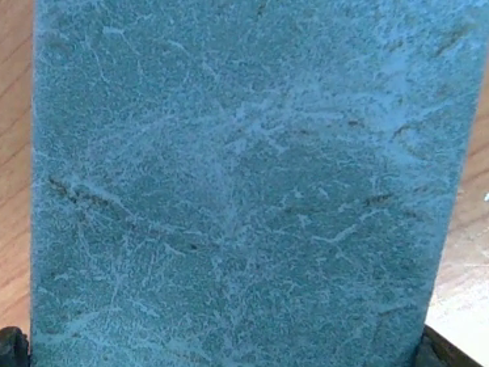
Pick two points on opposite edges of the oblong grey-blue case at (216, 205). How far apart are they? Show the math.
Physical span ≈ 6.5 cm
Opposite edges: (32, 202), (452, 210)
Apparent span = √((452 - 32)² + (210 - 202)²) = 420 px
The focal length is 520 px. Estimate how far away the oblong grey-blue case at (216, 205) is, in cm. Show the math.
Depth = focal length · physical span / apparent span = 520 · 6.5 / 420 = 8.0 cm
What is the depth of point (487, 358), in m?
0.115
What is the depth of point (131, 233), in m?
0.082
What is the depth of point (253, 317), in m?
0.083
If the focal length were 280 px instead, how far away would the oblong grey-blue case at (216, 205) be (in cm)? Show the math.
Depth = focal length · physical span / apparent span = 280 · 6.5 / 420 = 4.3 cm
